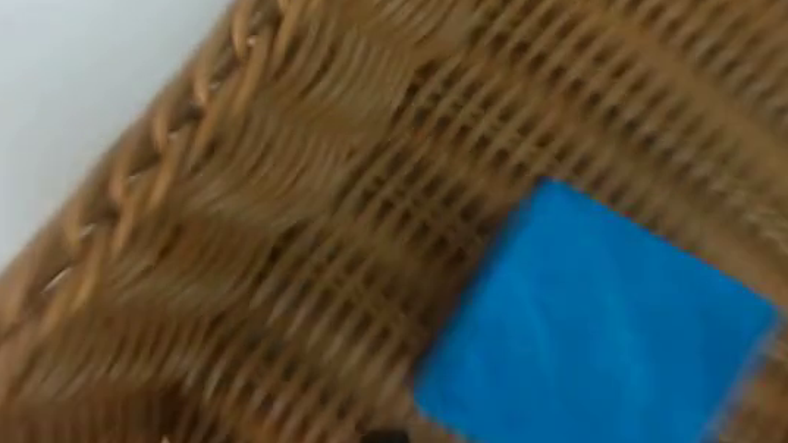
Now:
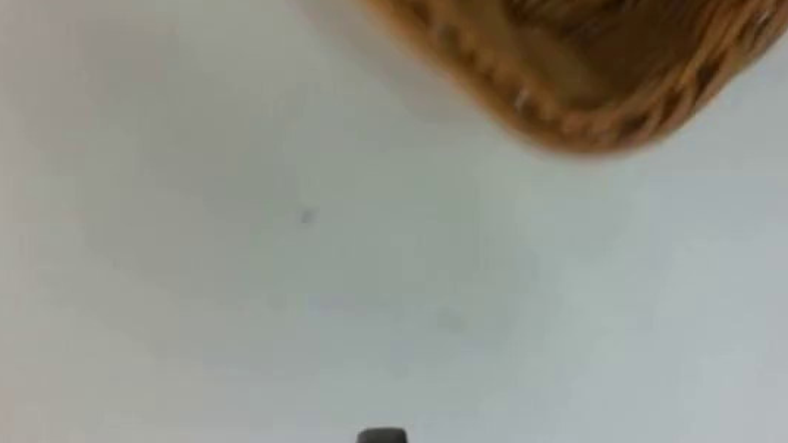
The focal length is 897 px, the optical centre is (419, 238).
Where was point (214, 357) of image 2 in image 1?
out of view
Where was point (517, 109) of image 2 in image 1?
out of view
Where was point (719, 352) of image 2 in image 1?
out of view
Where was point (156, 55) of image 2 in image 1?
out of view
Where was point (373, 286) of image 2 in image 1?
out of view
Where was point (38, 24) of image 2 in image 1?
out of view
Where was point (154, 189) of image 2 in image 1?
out of view
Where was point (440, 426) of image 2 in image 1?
out of view
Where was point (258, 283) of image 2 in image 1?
out of view
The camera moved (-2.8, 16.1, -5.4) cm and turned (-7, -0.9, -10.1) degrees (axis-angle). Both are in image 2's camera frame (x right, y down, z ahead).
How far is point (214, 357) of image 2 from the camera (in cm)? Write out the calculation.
Same point in image 1: out of view, so can't triangulate
Depth by eye ≈ 28.5 cm
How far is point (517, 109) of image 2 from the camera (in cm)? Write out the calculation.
Same point in image 1: out of view, so can't triangulate
Depth by eye ≈ 22.7 cm
